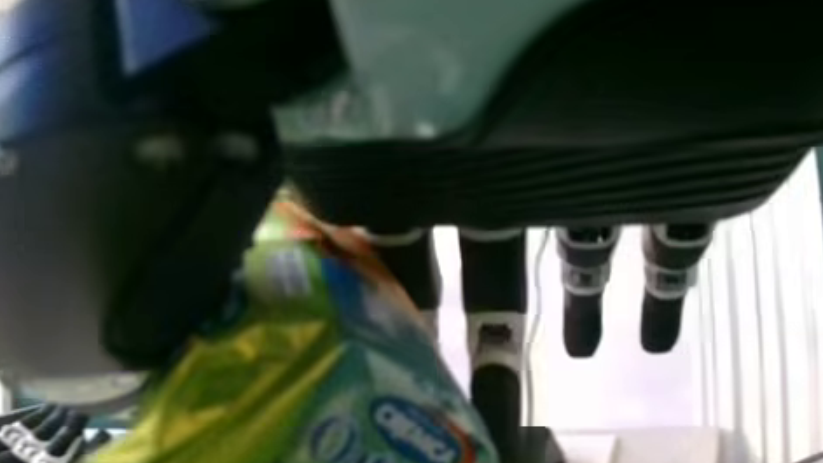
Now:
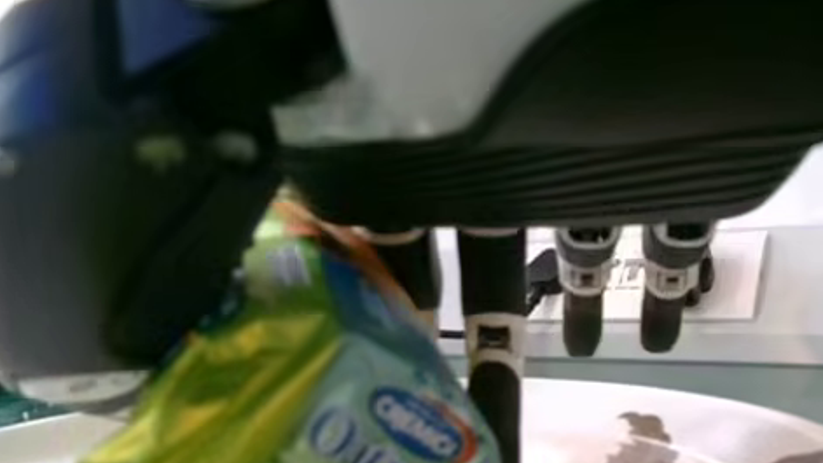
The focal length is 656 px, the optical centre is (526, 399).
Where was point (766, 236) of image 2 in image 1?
[614, 440]
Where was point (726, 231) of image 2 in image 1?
[577, 432]
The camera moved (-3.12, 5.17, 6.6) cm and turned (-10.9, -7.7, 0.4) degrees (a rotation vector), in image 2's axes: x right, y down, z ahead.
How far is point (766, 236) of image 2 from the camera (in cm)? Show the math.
Match in image 1: (614, 440)
Lens distortion: too large to triangulate
Estimated depth ≈ 46.3 cm
